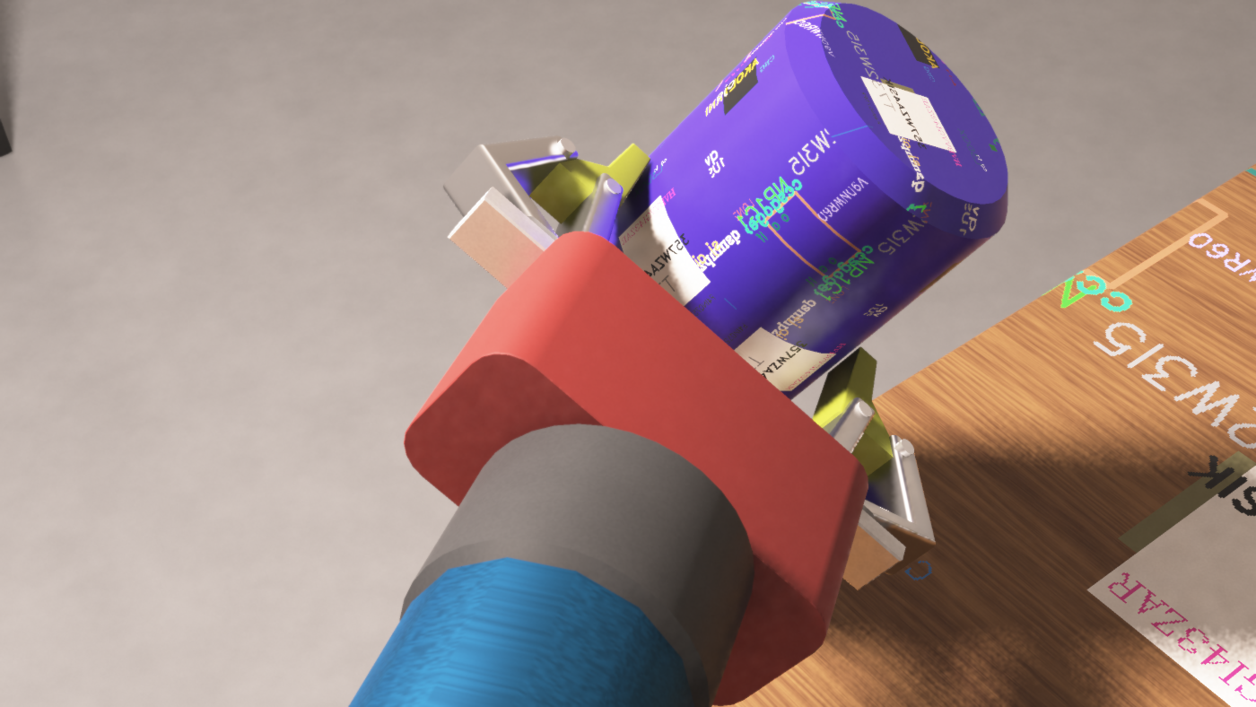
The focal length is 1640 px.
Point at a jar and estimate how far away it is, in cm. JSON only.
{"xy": [817, 191], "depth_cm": 38.6}
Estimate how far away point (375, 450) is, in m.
1.379
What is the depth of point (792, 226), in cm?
39.3
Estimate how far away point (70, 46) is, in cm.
184.6
